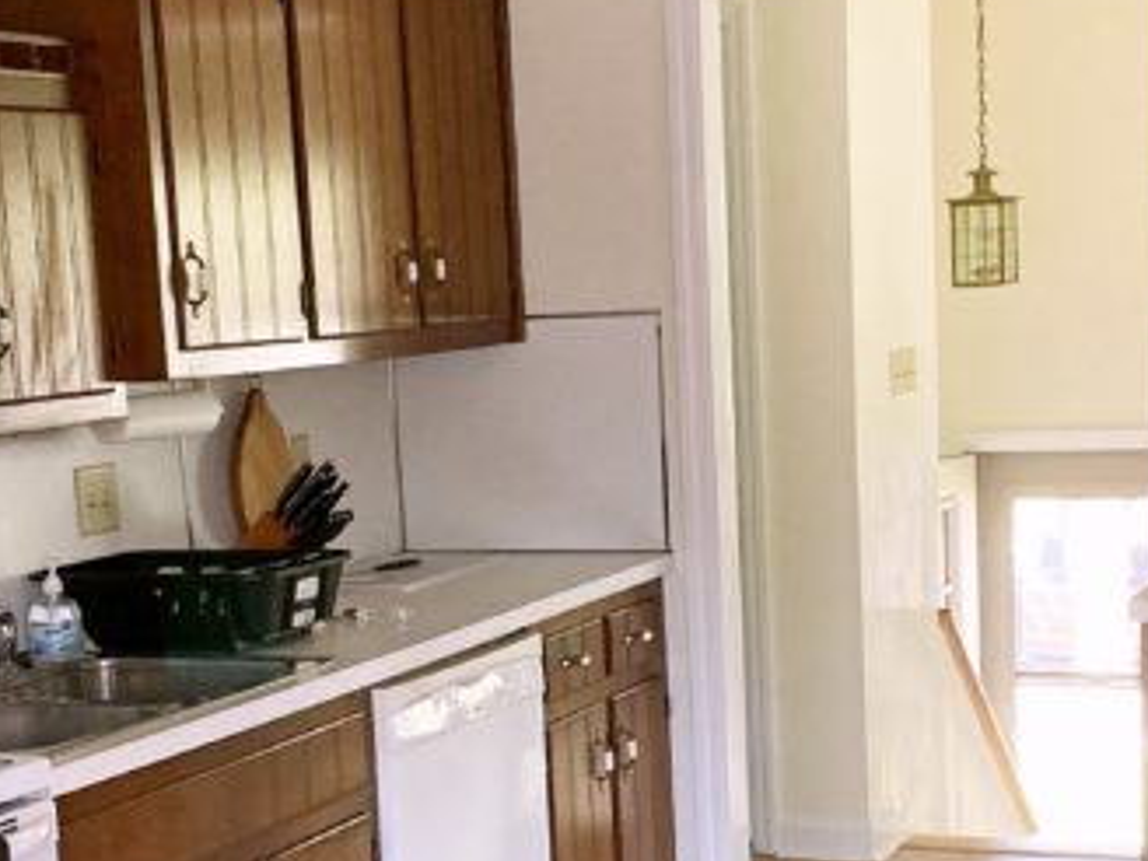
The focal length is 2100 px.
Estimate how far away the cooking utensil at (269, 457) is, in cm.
409.8
